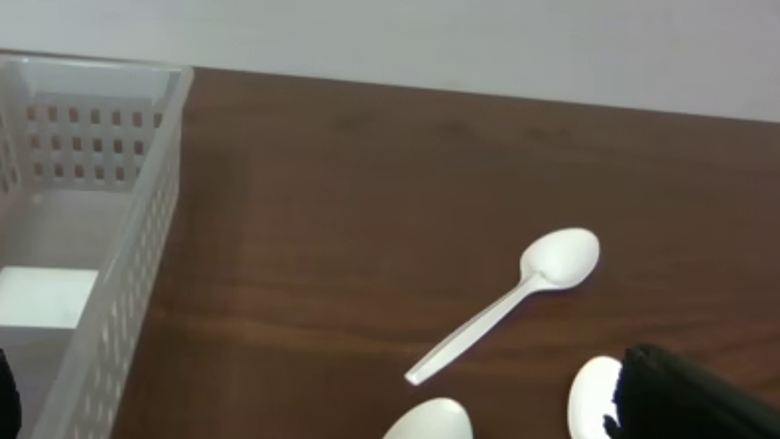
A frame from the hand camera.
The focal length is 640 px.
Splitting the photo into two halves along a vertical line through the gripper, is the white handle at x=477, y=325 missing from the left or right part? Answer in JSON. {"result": "left"}
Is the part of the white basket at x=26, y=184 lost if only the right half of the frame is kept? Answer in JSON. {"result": "yes"}
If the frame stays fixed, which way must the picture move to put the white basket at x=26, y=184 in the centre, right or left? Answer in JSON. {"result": "right"}
